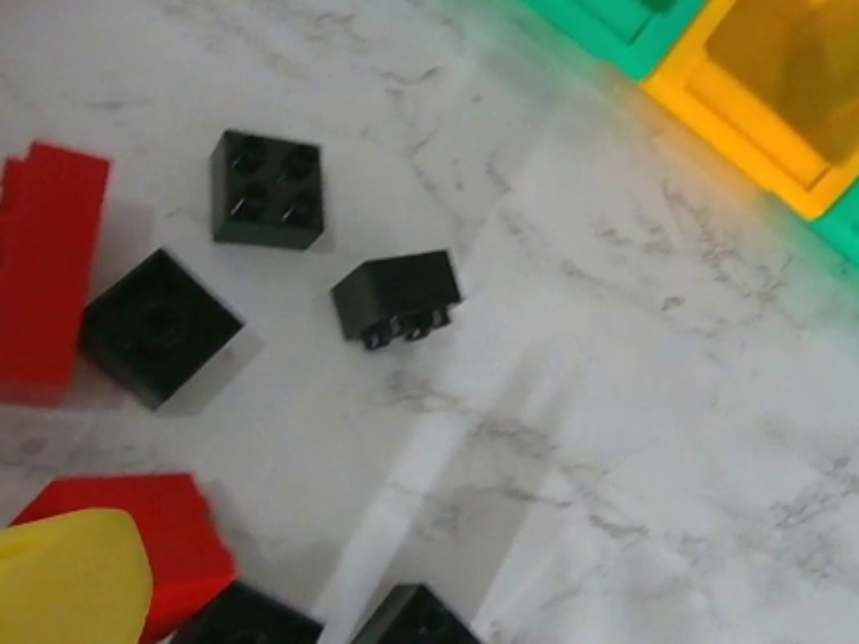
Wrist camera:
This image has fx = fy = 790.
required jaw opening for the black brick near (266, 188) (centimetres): 3.4
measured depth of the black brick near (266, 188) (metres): 0.245
